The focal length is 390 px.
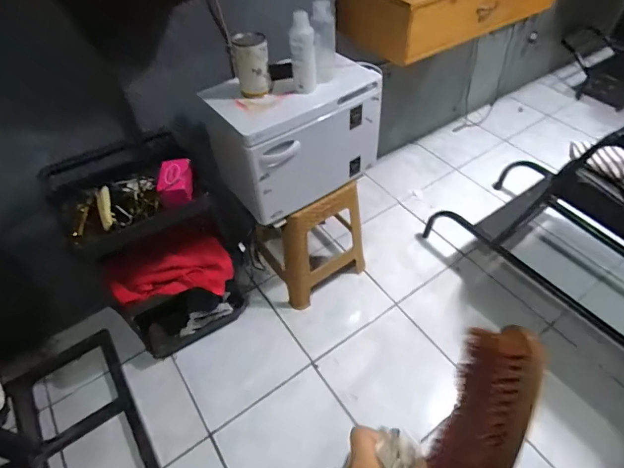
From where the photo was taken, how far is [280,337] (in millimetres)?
1423

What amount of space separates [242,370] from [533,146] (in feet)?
5.88

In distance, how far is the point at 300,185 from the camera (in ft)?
3.77

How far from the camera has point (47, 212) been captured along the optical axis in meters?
1.11

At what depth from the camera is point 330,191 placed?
124.3 centimetres

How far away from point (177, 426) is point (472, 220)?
135.5cm

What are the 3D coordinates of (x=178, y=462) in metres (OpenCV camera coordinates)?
(-0.397, 0.678, 1.149)

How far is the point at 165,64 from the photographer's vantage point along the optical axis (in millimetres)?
1045

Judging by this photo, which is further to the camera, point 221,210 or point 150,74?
point 221,210

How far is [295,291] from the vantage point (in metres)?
1.46

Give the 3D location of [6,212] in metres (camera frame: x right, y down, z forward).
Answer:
(-0.797, -0.056, 1.011)

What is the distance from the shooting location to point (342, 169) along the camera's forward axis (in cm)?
121.6

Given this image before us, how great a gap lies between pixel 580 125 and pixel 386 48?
1.43 meters

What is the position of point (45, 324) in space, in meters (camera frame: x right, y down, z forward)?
(-0.931, 0.316, 1.352)

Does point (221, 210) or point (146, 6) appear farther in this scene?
point (221, 210)

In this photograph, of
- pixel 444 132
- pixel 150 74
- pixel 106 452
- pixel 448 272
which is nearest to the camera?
pixel 150 74

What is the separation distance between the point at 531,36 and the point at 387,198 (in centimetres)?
113.9

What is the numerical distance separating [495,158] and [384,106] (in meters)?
0.61

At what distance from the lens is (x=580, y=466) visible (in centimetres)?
115.8

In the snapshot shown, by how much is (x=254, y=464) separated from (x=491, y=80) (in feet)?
6.98

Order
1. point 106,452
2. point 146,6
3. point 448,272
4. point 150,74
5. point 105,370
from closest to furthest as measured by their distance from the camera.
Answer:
point 146,6
point 150,74
point 106,452
point 105,370
point 448,272

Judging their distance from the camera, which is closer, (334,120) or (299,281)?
(334,120)

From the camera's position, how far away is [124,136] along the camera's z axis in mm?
1109
